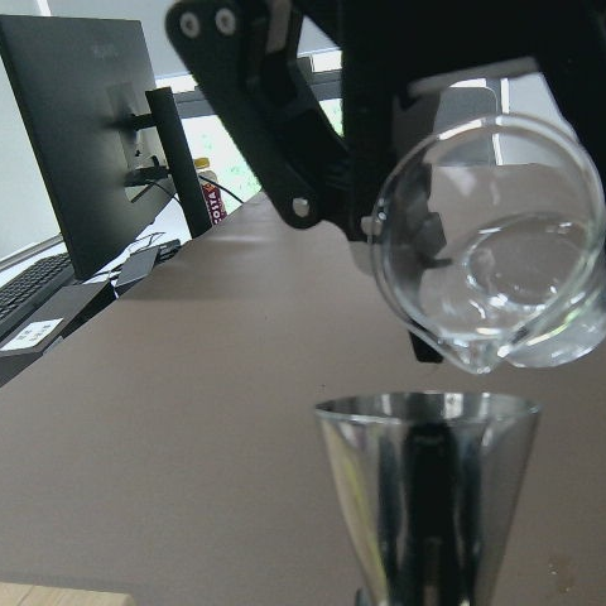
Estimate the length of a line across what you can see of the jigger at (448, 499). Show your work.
Actual size: about 4.1 cm
Endpoints: (338, 499), (515, 499)
Apparent size = 515 - 338 = 177 px
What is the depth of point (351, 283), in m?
0.706
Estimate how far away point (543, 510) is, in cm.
35.3
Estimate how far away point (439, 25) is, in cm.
11.4
